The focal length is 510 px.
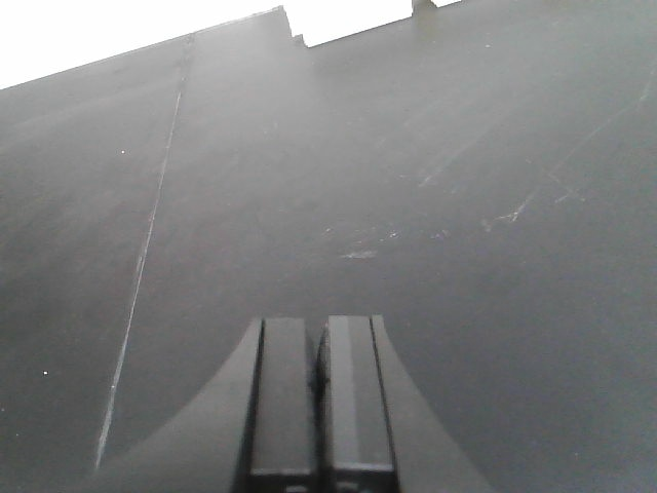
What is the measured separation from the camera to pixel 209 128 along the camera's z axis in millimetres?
501

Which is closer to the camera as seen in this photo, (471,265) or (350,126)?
(471,265)

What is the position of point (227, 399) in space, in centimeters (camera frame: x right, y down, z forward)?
(-1.5, 2.9, 8.4)

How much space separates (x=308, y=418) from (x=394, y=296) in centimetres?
19.7

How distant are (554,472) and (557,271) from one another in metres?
0.106

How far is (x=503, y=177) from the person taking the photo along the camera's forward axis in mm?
332

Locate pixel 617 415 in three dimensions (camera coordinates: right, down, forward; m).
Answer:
(0.118, 0.075, 0.200)

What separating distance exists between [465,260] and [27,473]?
0.248 meters

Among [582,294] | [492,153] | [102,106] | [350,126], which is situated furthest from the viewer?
[102,106]

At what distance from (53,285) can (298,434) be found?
1.122 ft

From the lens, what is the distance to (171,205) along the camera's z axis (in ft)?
1.336

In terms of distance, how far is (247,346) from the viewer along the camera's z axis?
4.02 inches

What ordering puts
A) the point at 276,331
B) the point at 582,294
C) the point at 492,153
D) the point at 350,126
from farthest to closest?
the point at 350,126 → the point at 492,153 → the point at 582,294 → the point at 276,331

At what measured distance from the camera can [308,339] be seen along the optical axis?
0.341 feet

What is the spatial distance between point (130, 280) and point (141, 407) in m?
0.108

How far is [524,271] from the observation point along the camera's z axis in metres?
0.267

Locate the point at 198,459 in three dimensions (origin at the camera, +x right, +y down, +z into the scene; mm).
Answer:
(-15, 31, 67)

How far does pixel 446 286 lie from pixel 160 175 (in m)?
0.287

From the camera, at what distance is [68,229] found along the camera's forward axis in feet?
1.379

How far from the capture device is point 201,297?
0.315 metres

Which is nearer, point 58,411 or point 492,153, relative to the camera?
point 58,411

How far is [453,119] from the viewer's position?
403mm

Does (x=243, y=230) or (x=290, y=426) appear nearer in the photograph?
(x=290, y=426)
